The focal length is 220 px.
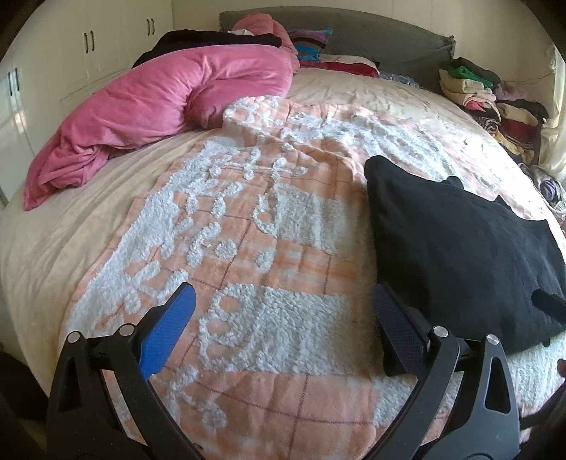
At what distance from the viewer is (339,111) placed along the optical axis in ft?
1.48

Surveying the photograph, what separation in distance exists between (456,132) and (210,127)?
0.78 m

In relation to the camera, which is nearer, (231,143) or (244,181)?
(244,181)

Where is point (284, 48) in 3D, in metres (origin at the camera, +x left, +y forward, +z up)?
(-0.012, 1.118, 1.197)

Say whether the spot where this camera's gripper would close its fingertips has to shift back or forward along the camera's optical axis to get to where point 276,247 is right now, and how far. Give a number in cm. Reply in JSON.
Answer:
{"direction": "forward", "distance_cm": 5.7}

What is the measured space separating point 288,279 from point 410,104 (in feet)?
3.09

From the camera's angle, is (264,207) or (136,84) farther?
(136,84)

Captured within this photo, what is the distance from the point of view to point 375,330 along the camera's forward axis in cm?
13.4

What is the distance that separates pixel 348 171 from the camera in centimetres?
24.8

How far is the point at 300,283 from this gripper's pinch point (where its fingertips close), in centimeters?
3.7

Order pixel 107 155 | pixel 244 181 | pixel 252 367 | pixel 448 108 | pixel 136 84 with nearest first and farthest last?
pixel 252 367
pixel 244 181
pixel 136 84
pixel 107 155
pixel 448 108

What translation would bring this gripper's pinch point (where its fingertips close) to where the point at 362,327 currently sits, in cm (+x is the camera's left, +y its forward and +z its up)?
(-5.8, 0.6, -3.9)

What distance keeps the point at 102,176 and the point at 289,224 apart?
0.37 m

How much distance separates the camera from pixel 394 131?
0.40 m

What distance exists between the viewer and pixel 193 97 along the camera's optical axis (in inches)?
15.21

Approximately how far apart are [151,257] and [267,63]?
534 millimetres

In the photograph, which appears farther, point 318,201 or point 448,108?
point 448,108

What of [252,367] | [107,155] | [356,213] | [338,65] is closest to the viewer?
[252,367]

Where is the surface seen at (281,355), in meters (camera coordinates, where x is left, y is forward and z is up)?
(0.001, 0.122, -0.083)

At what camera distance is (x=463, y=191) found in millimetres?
227

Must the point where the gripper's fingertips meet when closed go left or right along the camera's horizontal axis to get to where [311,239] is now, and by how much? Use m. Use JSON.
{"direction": "right", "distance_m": 0.026}

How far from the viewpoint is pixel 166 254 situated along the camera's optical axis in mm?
182

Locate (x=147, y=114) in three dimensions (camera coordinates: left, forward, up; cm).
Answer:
(25.7, 31.9, 21.2)

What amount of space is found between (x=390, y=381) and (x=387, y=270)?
0.277ft

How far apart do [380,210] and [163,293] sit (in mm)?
203

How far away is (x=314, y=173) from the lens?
25.5 cm

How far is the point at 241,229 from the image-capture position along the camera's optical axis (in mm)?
202
